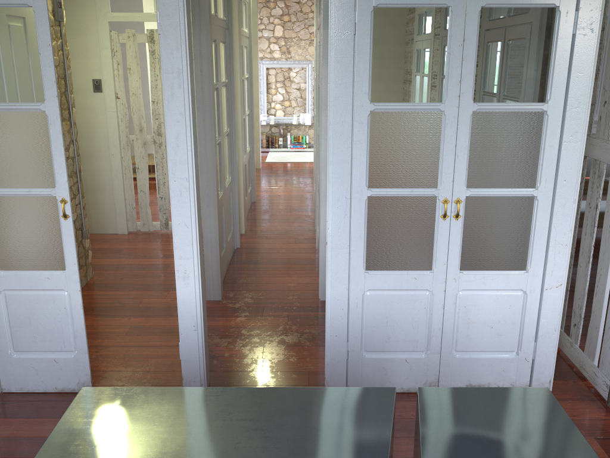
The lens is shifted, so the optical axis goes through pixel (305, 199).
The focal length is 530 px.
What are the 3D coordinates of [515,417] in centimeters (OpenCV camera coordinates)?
(71, 73, 178)

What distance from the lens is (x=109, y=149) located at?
5.48 metres

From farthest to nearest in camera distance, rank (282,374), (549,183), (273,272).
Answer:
(273,272), (282,374), (549,183)

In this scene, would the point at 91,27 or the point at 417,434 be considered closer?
the point at 417,434

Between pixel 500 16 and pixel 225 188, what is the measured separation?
278 cm

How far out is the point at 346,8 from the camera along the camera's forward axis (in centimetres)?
245

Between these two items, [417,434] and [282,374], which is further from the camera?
[282,374]

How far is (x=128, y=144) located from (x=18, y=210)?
9.40 ft

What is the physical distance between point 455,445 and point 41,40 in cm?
244

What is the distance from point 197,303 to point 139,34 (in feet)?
11.2

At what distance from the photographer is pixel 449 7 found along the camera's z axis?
247 cm

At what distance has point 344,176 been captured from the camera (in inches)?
104

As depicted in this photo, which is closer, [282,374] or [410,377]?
[410,377]

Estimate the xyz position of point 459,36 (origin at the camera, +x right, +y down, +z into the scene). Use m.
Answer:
(0.73, -0.77, 2.49)

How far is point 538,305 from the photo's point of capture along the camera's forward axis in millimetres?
2845

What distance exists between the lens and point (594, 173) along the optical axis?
119 inches

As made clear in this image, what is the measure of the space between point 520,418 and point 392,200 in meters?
1.22

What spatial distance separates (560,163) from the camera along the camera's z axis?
2.63 m

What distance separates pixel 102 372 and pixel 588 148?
3.16 metres

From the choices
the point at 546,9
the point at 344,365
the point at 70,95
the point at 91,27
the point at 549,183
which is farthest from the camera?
the point at 91,27

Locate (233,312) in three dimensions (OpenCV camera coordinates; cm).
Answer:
(-53, 84, 393)

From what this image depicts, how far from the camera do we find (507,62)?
2.54 meters

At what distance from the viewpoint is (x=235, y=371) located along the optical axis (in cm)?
319
